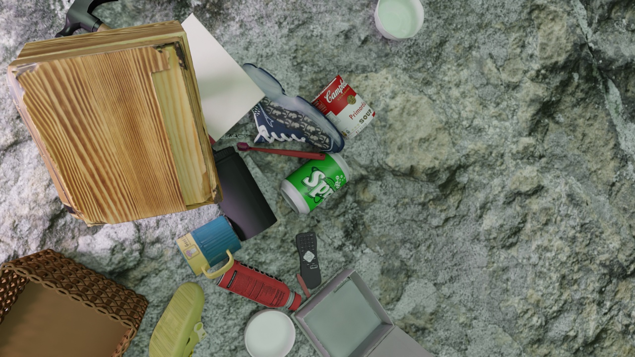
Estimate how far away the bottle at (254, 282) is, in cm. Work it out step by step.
Opposite edges: (225, 272), (299, 305)
Real span across the view ≈ 16.8 cm
Span in pixels = √((299 - 225)² + (305 - 272)²) = 81 px
Focal length ≈ 460 px
Depth = focal length × real span / span in pixels = 460 × 16.8 / 81 = 95.4 cm
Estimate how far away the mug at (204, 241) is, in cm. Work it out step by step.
Opposite edges: (184, 258), (234, 231)
Real span across the view ≈ 11.3 cm
Span in pixels = √((234 - 184)² + (258 - 231)²) = 57 px
Depth = focal length × real span / span in pixels = 460 × 11.3 / 57 = 91.2 cm
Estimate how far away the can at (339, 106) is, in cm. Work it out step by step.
Opposite edges: (324, 88), (363, 129)
Real span across the view ≈ 12.4 cm
Span in pixels = √((363 - 324)² + (129 - 88)²) = 57 px
Depth = focal length × real span / span in pixels = 460 × 12.4 / 57 = 100.1 cm
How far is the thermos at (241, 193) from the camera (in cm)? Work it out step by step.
Opposite edges: (213, 151), (259, 233)
Real span across the view ≈ 19.1 cm
Span in pixels = √((259 - 213)² + (233 - 151)²) = 94 px
Depth = focal length × real span / span in pixels = 460 × 19.1 / 94 = 93.5 cm
